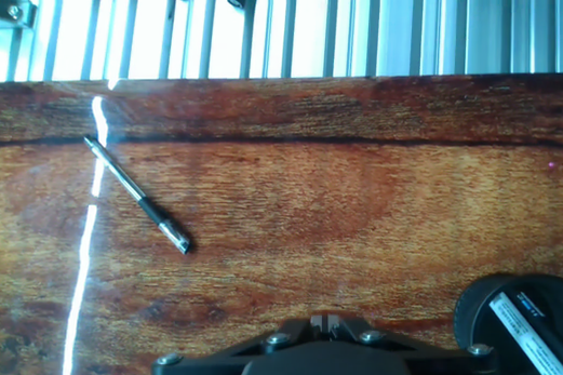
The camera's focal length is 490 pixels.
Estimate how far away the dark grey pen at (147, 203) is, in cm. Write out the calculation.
Real size: about 14.6 cm
Opposite edges: (85, 136), (188, 248)
Size in pixels = sqrt((188 - 85)^2 + (248 - 136)^2) = 152 px
Depth = focal length * real size / size in pixels = 490 * 14.6 / 152 = 47.1 cm
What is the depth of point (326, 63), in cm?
45.4
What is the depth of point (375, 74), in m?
0.447
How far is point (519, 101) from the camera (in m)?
0.428
